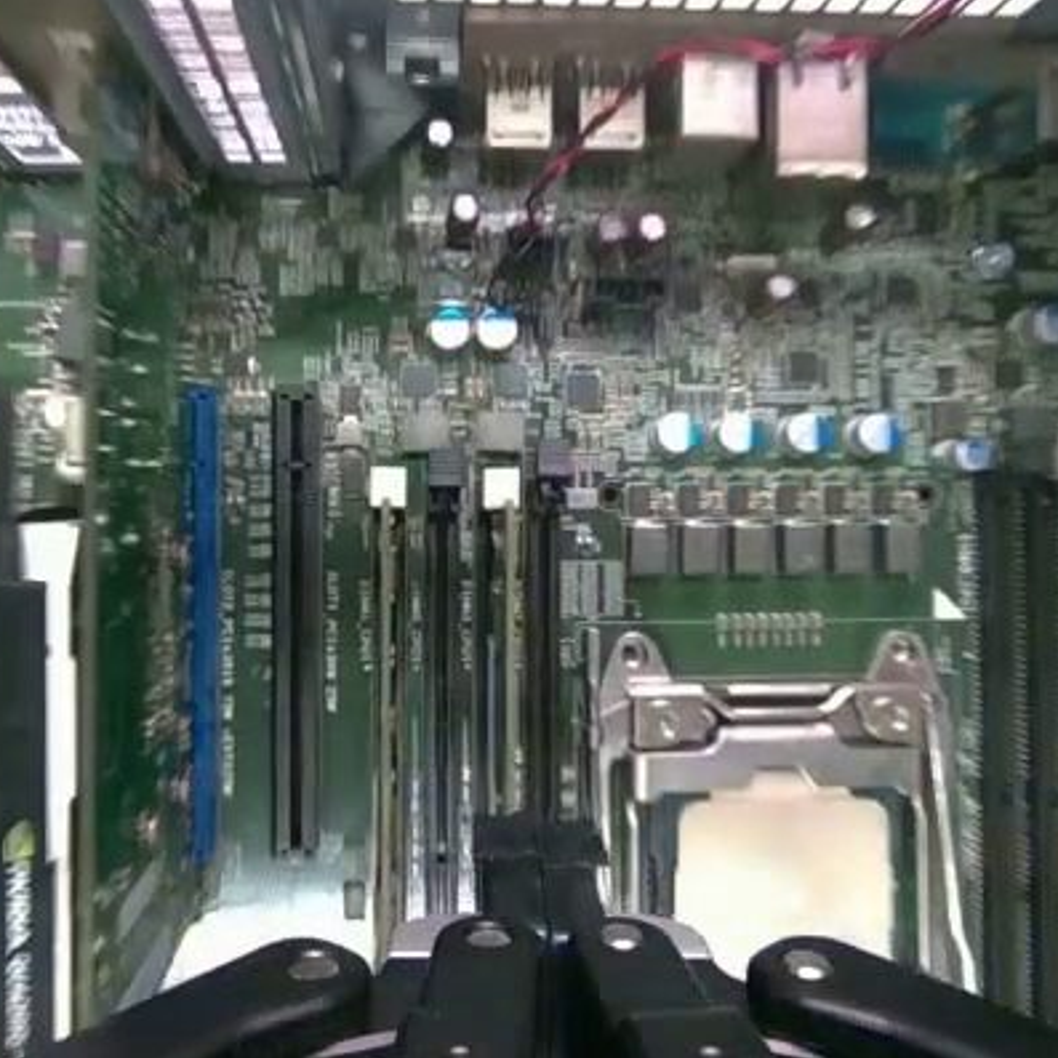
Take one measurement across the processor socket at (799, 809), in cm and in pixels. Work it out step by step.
True size ~ 7.3 cm
Endpoints: (598, 812), (952, 808)
Size in the image = sqrt((952 - 598)**2 + (812 - 808)**2) = 354 px
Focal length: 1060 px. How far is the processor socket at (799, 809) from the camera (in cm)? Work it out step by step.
Distance from the camera = focal length * true size / size in the image = 1060 * 7.3 / 354 = 21.9 cm
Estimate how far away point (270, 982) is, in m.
0.100
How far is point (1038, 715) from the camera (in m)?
0.217
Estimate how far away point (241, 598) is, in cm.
21.1
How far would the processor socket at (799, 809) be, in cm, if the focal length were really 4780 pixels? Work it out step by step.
Distance from the camera = focal length * true size / size in the image = 4780 * 7.3 / 354 = 98.6 cm
